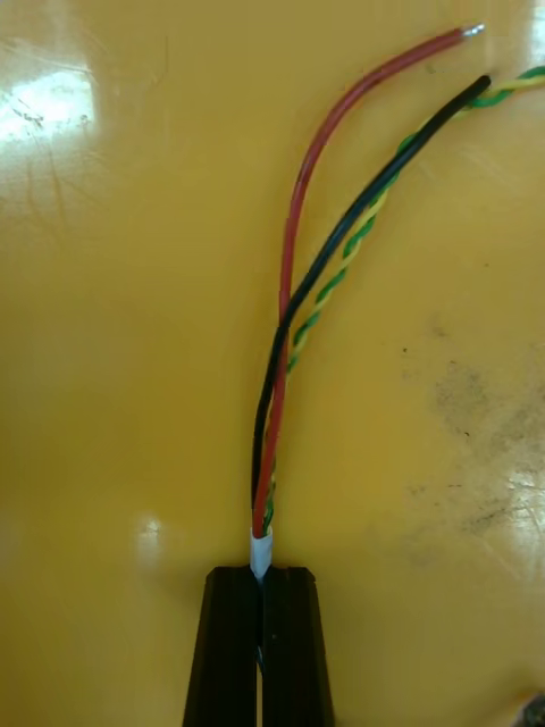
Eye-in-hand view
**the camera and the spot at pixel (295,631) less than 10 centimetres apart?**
yes

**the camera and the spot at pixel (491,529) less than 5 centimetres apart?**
no

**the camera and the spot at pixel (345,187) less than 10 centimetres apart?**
yes

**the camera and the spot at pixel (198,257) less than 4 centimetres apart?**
no

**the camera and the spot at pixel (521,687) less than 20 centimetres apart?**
yes

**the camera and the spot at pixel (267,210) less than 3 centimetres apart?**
no

